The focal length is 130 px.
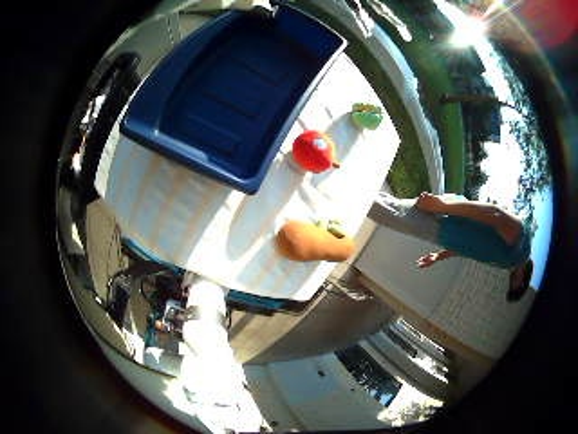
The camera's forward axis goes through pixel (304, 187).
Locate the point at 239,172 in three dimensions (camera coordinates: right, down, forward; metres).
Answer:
(-0.113, -0.048, 0.230)

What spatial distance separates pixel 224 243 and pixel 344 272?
5.867ft

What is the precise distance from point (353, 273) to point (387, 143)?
188.3 centimetres

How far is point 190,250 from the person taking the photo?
21.7cm

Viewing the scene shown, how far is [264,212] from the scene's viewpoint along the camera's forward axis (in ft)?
0.91

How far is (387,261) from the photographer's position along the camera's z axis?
1.39 m

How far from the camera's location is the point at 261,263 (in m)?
0.29

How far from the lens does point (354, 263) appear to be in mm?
1701

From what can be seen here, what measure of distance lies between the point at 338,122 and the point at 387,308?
376.4 centimetres

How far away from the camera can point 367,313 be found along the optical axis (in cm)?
226.1

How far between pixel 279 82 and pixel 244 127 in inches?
5.06

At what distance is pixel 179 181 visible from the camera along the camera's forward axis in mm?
191

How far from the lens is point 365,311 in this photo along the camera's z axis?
7.481 feet

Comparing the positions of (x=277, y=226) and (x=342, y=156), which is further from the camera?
(x=342, y=156)

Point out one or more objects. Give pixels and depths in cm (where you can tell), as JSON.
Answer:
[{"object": "blue container", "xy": [226, 85], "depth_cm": 18.6}, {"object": "white table", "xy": [181, 212], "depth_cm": 20.1}, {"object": "person", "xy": [470, 230]}]

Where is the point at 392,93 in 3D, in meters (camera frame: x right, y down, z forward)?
(1.361, -1.576, 1.413)

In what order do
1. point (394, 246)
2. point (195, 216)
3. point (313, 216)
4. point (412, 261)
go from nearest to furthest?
point (195, 216) → point (313, 216) → point (412, 261) → point (394, 246)

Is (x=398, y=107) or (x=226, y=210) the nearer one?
(x=226, y=210)
